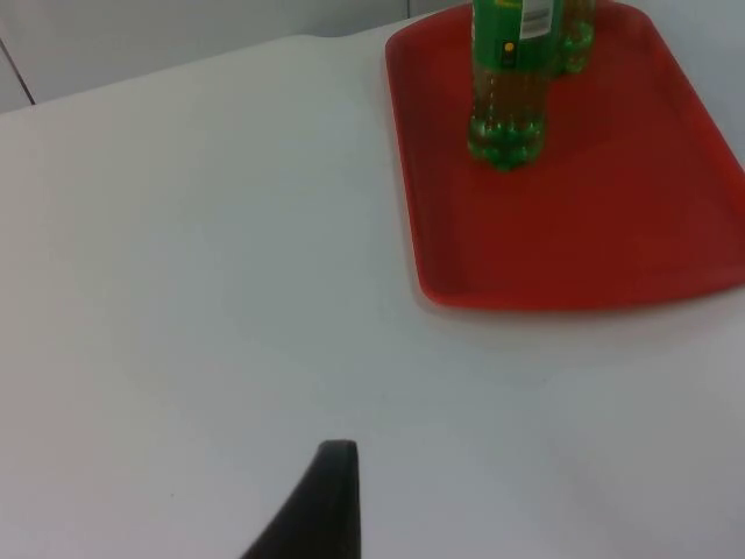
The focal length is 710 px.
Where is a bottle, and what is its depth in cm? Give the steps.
Location: (516, 32)
Edge pixels: (473, 83), (547, 85)
Size in the image = sqrt((547 - 473)**2 + (85 - 83)**2) = 74 px
Physical size ~ 5.4 cm
Distance from the camera = focal length * physical size / size in the image = 710 * 5.4 / 74 = 51.8 cm
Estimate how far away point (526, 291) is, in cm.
49.4
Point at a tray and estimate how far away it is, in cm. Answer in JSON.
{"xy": [626, 212], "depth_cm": 54.3}
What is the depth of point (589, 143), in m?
0.597
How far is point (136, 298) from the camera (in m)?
0.522
